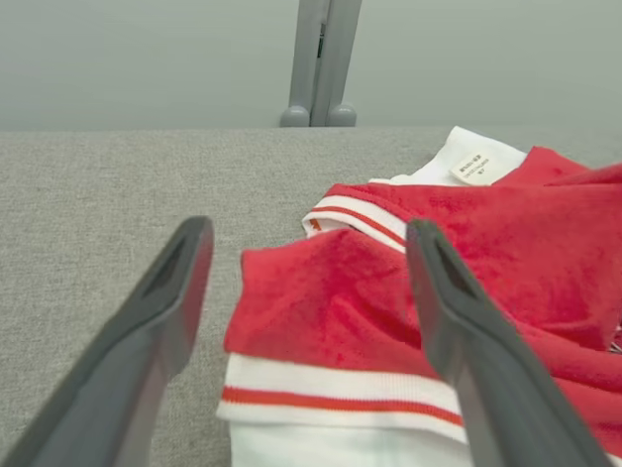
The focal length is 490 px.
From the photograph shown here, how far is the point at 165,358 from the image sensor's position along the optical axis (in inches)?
3.06

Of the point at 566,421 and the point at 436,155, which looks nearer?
the point at 566,421

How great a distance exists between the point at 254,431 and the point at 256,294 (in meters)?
0.036

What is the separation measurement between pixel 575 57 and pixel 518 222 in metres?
0.642

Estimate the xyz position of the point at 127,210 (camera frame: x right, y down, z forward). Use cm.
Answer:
(-9.7, -1.2, 24.8)

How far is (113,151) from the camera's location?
0.294 meters

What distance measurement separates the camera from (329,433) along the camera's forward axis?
0.142m

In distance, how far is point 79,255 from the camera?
220 millimetres

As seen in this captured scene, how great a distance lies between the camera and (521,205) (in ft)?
0.699

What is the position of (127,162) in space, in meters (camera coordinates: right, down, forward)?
(-0.111, -0.044, 0.284)

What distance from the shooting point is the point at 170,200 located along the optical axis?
0.846 ft

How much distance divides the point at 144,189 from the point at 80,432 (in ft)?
0.718

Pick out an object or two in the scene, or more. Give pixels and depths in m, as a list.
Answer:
- garment [551,311]: 0.195 m

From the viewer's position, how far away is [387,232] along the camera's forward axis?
0.725ft

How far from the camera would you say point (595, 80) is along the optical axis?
0.753 m

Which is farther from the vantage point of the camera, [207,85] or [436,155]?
[207,85]

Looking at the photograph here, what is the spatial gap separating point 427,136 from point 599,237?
0.181 m
